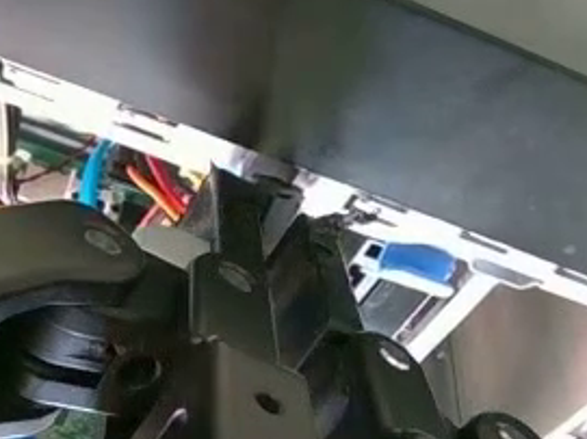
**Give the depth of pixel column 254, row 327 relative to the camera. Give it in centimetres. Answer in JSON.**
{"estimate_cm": 10.8}

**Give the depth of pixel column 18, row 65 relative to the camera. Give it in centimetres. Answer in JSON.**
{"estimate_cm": 14.9}

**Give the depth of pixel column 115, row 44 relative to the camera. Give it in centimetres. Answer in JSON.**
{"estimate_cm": 14.0}

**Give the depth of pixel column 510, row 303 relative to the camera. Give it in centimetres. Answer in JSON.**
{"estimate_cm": 31.0}

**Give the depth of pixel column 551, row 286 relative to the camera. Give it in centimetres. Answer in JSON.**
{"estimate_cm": 19.5}

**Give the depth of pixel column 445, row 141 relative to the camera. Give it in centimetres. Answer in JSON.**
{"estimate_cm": 15.3}

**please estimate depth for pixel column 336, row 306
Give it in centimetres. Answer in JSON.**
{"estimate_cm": 14.0}

